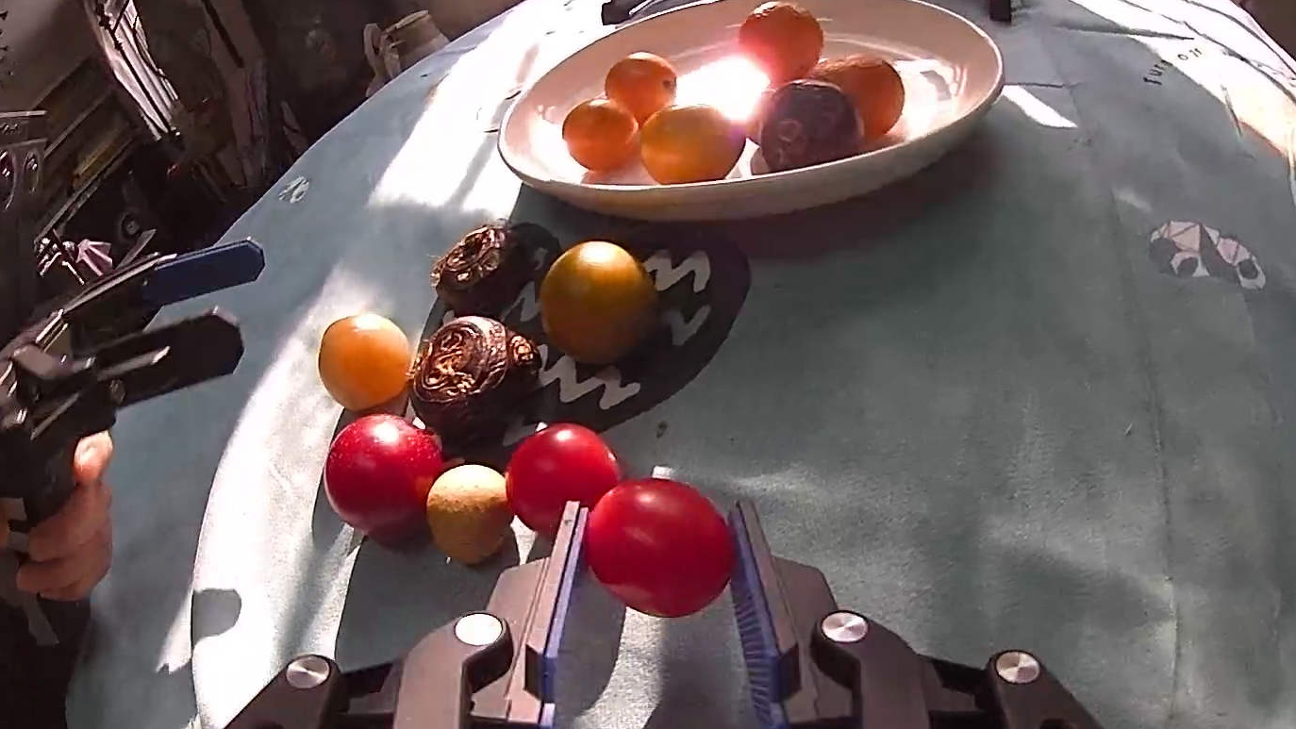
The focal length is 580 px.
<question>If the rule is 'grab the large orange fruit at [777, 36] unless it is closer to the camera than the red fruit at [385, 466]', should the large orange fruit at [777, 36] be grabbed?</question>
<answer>Yes</answer>
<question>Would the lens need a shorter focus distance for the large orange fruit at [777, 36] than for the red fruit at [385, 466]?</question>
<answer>No</answer>
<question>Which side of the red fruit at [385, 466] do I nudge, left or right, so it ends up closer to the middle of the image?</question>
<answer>Left</answer>
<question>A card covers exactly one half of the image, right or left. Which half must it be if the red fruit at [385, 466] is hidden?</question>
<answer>Left</answer>
